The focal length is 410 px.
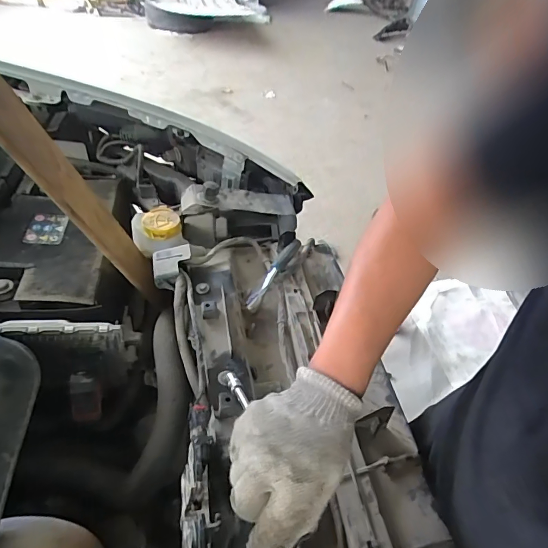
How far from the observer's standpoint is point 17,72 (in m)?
0.72

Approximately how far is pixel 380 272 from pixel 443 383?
4.084ft

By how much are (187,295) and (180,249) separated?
77 millimetres

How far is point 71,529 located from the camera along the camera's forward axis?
44.6cm

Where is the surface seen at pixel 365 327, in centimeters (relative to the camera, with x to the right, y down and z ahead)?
(8.3, 4.8, 36.7)

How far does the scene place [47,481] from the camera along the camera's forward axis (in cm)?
56.2

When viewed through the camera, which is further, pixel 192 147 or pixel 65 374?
pixel 192 147

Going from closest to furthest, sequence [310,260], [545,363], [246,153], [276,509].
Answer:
1. [545,363]
2. [276,509]
3. [310,260]
4. [246,153]

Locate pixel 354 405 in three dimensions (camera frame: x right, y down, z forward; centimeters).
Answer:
(6.9, 11.1, 34.6)

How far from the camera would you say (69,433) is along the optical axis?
64.7cm

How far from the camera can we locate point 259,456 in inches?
11.99

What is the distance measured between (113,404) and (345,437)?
1.449ft

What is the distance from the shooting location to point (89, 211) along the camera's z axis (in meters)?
0.51

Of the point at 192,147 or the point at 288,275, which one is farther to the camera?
the point at 192,147

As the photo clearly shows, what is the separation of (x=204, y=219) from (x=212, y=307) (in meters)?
0.27

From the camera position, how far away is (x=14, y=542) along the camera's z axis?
0.41 m

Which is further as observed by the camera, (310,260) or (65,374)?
(310,260)

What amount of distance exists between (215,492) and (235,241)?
14.21 inches

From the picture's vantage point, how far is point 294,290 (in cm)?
60.6

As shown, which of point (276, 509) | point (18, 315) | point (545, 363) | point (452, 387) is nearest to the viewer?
point (545, 363)

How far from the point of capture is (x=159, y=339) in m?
0.60

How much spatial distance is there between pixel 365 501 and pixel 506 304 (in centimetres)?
170.2

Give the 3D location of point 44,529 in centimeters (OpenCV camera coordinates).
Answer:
(-24.3, 27.0, 43.0)
